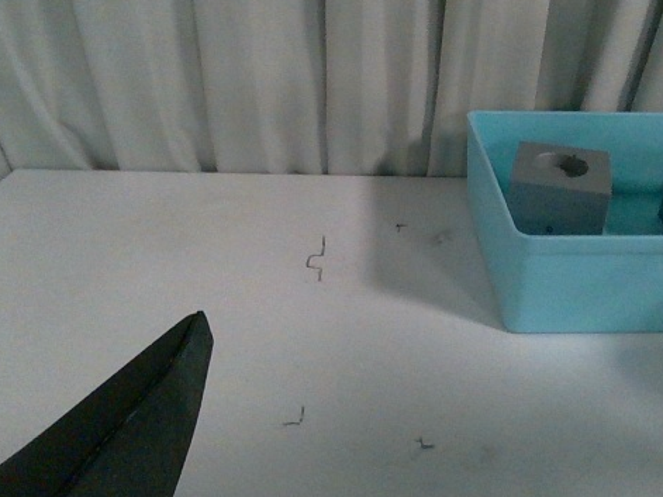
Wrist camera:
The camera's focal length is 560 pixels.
So how far away from us is the box at column 604, row 278 in this picture (cm)? Roughly is fine. Reply in plain English.
I'd estimate 42 centimeters.
Relative to the hand, does the box at column 604, row 278 fall on the left or right? Reply in plain English.
My answer: right.
